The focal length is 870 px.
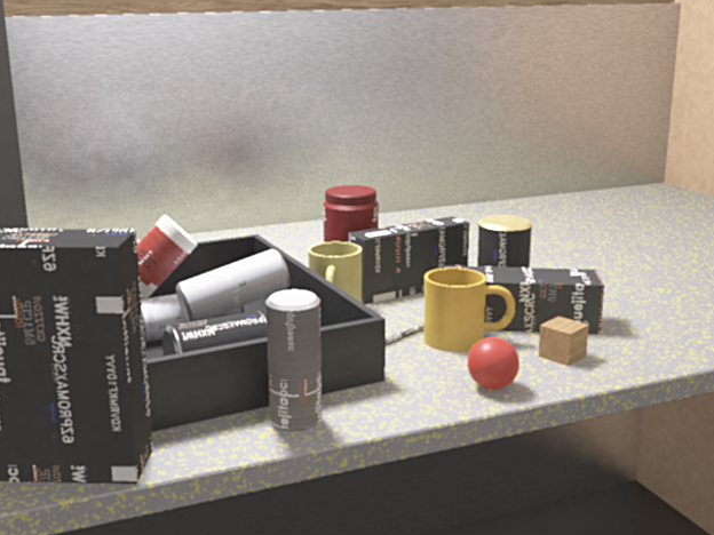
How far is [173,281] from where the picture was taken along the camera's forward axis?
1255 millimetres

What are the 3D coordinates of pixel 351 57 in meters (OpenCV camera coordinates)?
(-0.009, -0.392, 1.615)

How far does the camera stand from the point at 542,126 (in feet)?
5.974

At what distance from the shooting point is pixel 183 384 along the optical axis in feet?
2.870

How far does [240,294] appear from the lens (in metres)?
1.057

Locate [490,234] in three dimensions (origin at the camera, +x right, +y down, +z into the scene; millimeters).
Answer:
(185, -45, 1212)

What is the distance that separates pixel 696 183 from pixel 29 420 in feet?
5.119

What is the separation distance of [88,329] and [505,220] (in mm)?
676

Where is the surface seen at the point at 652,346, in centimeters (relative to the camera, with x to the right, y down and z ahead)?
(36.2, 9.7, 108.1)

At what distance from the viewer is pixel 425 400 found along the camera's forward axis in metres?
0.941

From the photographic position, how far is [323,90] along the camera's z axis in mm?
1612

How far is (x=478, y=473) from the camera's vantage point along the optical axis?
6.609 feet

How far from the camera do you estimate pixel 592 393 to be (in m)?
0.957

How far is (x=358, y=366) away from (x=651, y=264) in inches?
25.51

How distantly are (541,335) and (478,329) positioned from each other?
0.076m

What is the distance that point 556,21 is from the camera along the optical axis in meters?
1.764

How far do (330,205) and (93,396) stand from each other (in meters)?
0.574
